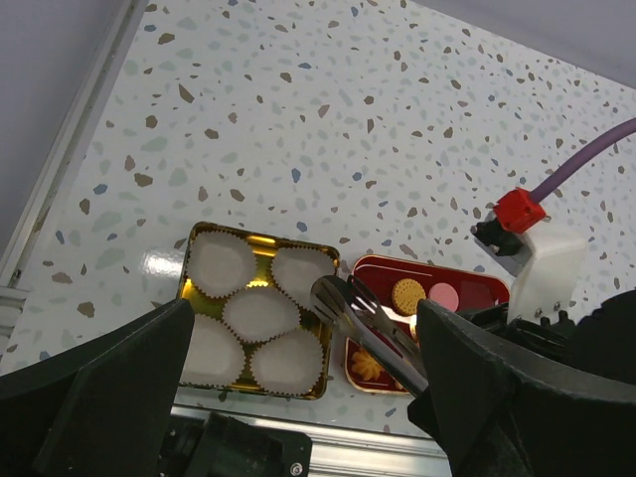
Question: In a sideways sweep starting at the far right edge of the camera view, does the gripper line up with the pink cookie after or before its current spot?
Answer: Before

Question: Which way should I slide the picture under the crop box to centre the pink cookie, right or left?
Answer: Left

